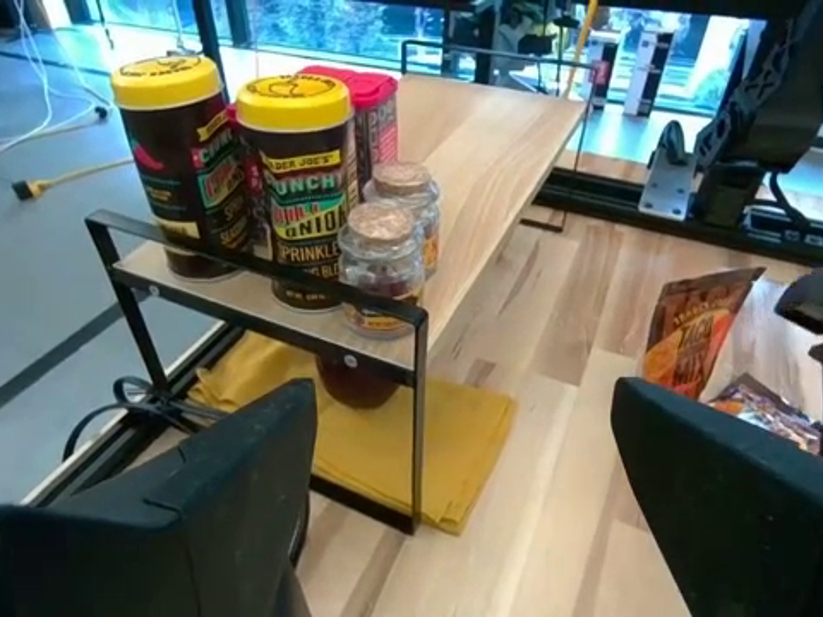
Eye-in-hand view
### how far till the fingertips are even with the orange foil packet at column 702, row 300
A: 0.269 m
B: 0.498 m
A

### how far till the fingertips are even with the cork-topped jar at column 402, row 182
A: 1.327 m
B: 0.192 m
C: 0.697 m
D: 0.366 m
B

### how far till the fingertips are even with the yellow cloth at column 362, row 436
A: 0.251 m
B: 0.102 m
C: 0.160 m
A

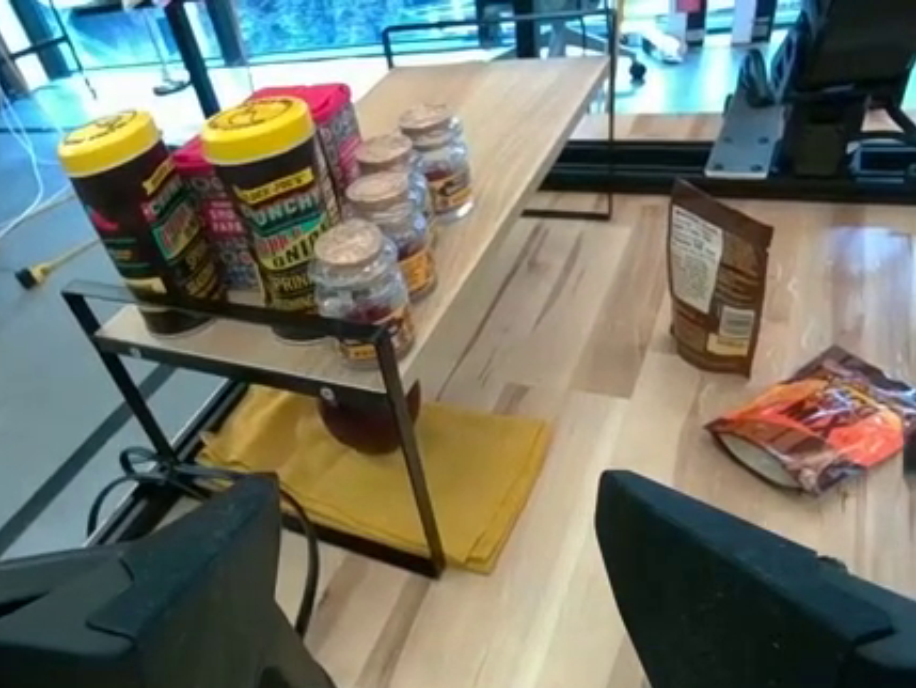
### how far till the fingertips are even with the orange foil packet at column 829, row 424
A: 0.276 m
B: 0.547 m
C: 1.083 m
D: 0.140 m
A

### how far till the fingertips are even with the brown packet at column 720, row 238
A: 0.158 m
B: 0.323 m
B

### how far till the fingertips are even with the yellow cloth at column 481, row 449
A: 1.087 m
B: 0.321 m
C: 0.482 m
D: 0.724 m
B

